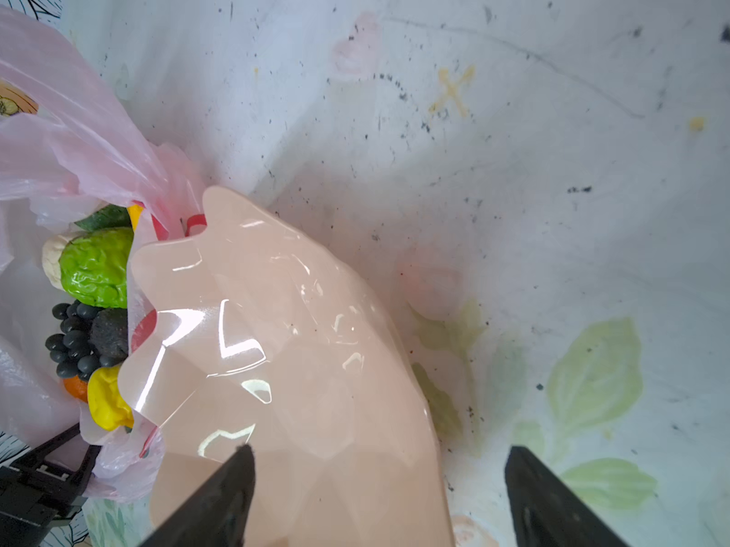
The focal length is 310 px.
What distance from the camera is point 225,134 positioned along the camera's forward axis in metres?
0.254

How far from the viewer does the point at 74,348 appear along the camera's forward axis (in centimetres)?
33.8

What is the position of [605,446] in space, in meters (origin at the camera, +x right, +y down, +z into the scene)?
(0.106, 0.071, 0.125)

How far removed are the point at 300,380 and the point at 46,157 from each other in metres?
0.221

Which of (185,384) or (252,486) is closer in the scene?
(252,486)

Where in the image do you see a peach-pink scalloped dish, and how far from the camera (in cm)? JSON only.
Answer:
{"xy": [284, 332], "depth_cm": 18.9}

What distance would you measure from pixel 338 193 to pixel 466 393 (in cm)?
13.3

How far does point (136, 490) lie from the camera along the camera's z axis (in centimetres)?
31.4

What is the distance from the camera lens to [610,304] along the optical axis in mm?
122

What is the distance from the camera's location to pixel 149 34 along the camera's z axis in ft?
1.000

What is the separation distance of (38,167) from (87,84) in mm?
65

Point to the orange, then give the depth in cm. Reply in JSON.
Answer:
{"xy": [76, 385], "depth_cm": 35.8}

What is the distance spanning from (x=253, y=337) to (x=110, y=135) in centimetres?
14.8

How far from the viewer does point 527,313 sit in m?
0.140

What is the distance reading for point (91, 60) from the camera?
0.375m

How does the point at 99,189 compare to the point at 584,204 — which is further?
the point at 99,189

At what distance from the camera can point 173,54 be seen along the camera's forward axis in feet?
0.939

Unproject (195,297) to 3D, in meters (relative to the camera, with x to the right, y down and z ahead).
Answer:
(-0.110, 0.015, 0.206)

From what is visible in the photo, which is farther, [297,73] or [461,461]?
[297,73]
